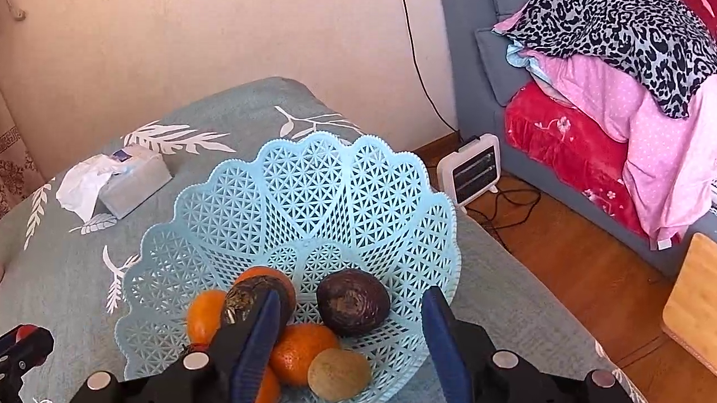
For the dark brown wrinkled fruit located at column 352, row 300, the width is 4cm.
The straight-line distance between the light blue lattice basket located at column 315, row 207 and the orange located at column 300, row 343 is 12cm.
